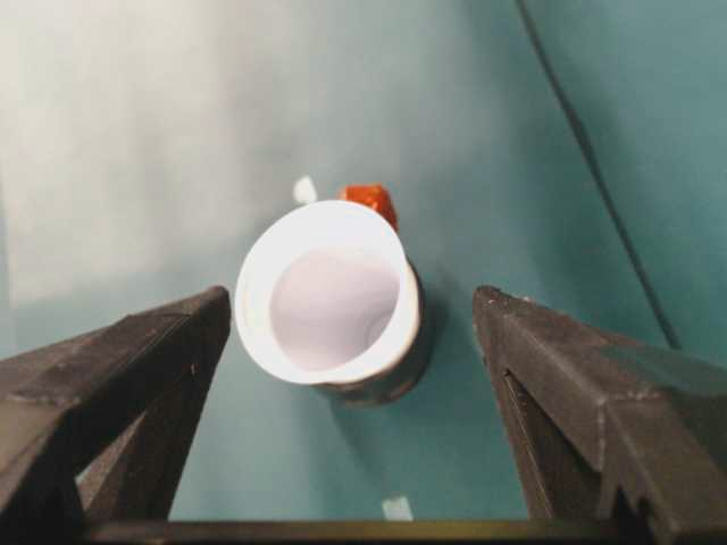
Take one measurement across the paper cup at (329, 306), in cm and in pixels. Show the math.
Actual span ~ 8.0 cm
Edges: (329, 201), (329, 391)
Apparent span = 391 - 201 = 190 px
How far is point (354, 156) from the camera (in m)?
0.408
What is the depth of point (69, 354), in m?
0.080
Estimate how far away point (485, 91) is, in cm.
40.6
